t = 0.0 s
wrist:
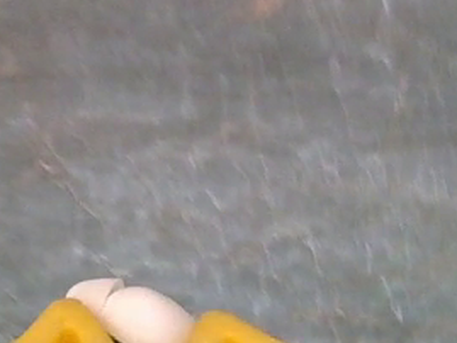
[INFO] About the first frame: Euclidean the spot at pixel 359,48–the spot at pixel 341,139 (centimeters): 4.9
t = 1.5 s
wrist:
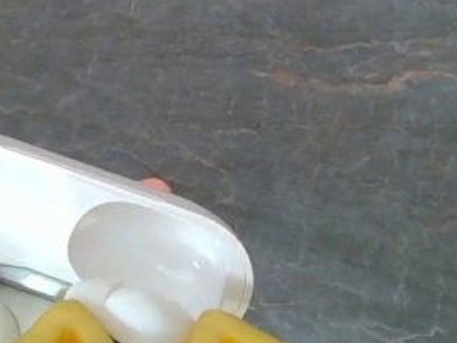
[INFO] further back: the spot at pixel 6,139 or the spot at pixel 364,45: spot at pixel 364,45
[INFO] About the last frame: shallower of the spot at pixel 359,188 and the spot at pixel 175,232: spot at pixel 175,232
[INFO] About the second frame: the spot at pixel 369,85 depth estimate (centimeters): 45.7
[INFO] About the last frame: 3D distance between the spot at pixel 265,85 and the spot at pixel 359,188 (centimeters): 10.3
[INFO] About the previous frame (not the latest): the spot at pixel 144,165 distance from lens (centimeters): 35.0
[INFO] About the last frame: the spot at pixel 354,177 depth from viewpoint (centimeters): 42.5
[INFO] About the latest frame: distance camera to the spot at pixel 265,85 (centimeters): 47.4
